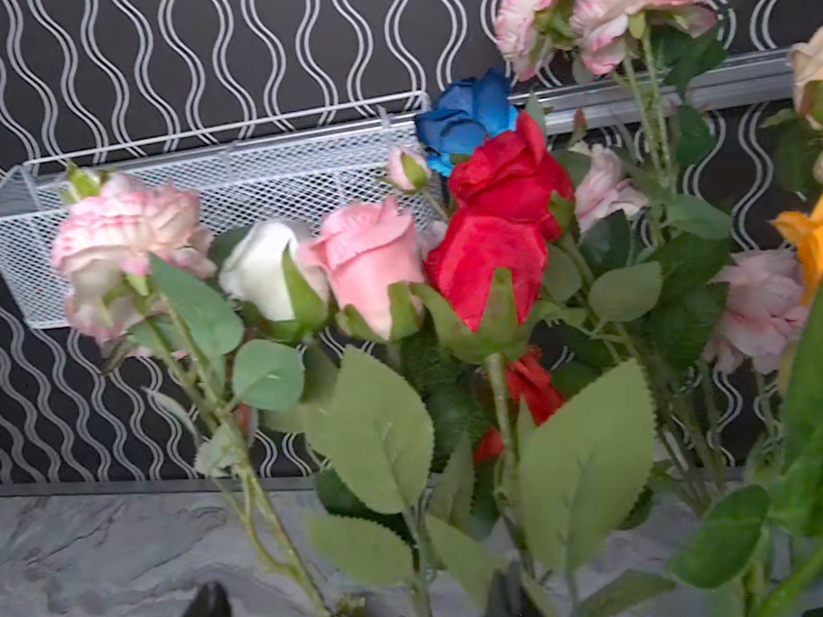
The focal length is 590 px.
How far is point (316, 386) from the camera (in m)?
0.262
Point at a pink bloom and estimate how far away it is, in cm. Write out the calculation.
Location: (758, 330)
Edges: (755, 368), (758, 251)
Size in pixels = sqrt((758 - 755)**2 + (368 - 251)**2) = 117 px
True size ~ 6.3 cm
Distance = focal length * true size / size in pixels = 590 * 6.3 / 117 = 31.8 cm
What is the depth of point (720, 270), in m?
0.303
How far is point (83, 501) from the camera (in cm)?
78.0
